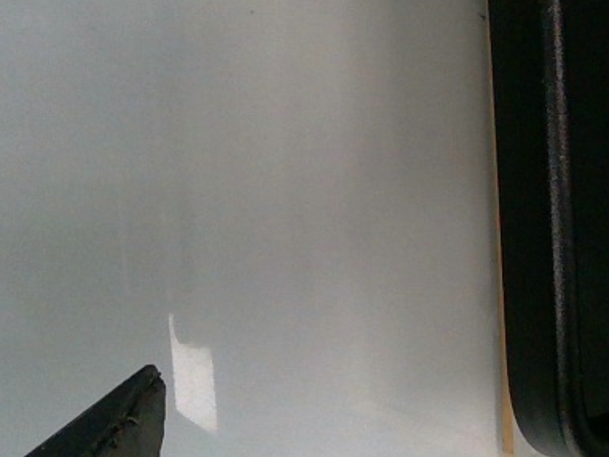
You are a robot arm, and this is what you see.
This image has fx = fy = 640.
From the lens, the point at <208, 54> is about 24.7 centimeters away.
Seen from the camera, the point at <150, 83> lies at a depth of 23.7 centimeters.
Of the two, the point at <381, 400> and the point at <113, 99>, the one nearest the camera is the point at <113, 99>.
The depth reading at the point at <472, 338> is 31.0 centimeters.
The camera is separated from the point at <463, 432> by 30.6 centimeters.
